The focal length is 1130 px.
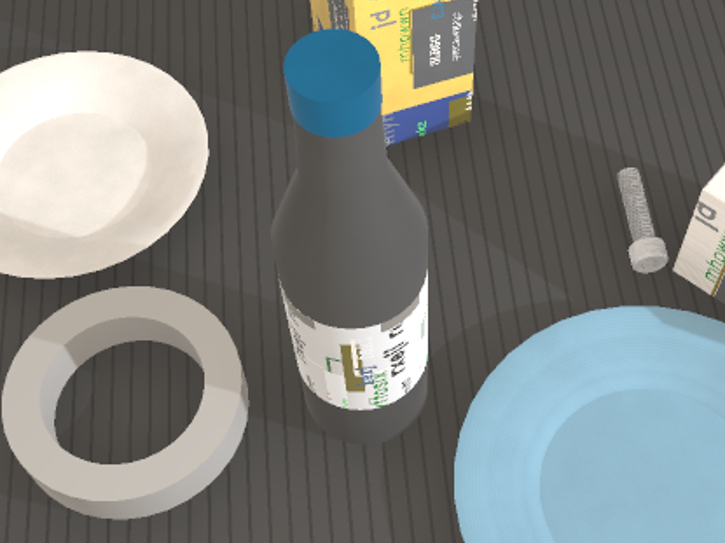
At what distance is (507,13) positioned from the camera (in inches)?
26.57

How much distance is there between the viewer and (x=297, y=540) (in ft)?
1.68

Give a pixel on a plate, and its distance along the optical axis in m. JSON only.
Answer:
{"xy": [65, 164], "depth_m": 0.625}

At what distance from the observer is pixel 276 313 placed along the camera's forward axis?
1.884 ft

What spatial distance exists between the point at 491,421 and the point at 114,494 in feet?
0.57

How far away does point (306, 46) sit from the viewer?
0.36m

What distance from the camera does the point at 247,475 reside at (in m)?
0.53

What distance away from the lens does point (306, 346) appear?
0.47 metres

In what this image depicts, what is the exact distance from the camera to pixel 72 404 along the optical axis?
0.55 metres

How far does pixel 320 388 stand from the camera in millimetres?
495

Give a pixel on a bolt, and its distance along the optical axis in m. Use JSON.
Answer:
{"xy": [640, 224], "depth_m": 0.576}

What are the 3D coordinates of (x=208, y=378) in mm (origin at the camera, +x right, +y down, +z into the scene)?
(-72, 50, 530)

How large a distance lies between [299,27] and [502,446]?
293 mm

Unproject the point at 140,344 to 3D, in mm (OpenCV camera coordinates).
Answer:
(-110, 37, 569)

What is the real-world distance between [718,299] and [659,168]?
0.09 m

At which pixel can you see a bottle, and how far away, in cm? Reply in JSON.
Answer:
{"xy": [352, 248], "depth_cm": 40.2}
